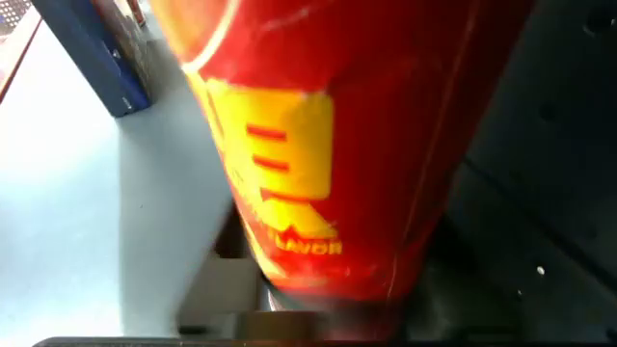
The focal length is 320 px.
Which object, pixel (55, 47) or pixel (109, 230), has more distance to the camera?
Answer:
pixel (55, 47)
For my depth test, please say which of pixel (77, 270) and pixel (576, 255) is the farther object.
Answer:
pixel (77, 270)
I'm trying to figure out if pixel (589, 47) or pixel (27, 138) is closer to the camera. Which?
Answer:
pixel (589, 47)
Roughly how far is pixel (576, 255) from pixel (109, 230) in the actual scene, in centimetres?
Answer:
24.6
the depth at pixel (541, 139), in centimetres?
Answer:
9.0
